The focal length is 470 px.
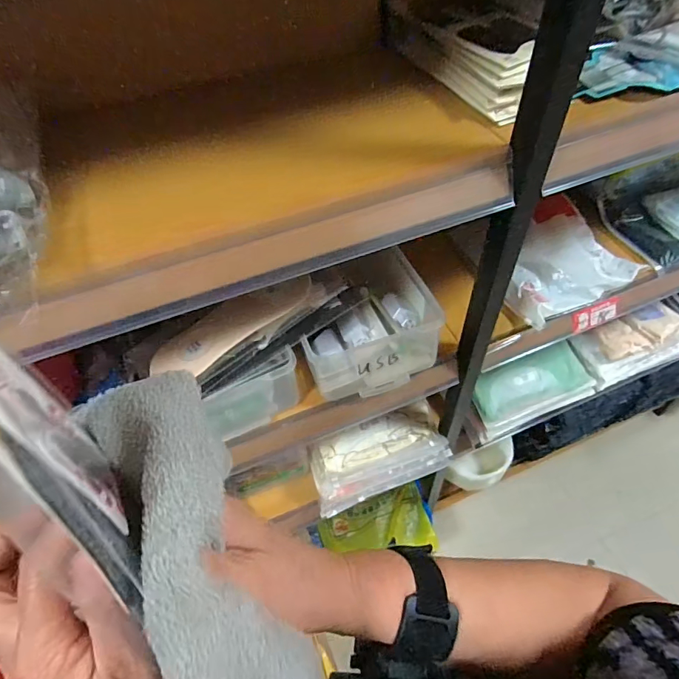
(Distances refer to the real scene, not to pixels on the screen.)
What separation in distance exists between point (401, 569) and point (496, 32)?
521mm

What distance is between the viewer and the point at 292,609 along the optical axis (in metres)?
0.22

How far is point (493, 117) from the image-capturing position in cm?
48.0

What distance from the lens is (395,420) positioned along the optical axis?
885 mm

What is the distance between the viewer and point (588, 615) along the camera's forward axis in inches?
11.19

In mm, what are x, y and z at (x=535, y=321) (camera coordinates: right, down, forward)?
(307, -28, 721)

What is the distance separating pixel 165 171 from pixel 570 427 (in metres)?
1.21

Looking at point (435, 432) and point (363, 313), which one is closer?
point (363, 313)

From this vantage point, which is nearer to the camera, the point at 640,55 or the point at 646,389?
the point at 640,55

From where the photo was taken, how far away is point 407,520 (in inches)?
48.41

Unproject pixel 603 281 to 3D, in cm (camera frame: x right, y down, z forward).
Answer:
(42.1, -9.2, 73.3)

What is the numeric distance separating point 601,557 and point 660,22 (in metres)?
1.38

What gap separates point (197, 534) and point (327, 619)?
10.3cm

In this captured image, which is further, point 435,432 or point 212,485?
point 435,432

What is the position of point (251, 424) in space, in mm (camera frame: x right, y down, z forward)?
(-119, 117, 637)

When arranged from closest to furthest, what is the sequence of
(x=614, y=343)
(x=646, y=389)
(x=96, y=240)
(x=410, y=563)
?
(x=410, y=563) < (x=96, y=240) < (x=614, y=343) < (x=646, y=389)

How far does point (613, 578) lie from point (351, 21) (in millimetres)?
641

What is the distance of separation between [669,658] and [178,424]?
0.26 m

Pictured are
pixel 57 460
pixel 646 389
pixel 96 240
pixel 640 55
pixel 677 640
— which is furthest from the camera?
pixel 646 389

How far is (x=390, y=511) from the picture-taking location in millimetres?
1223

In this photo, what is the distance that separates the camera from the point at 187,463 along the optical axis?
0.20 meters

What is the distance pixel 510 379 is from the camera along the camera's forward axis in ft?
3.27

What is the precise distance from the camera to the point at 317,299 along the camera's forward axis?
588 mm
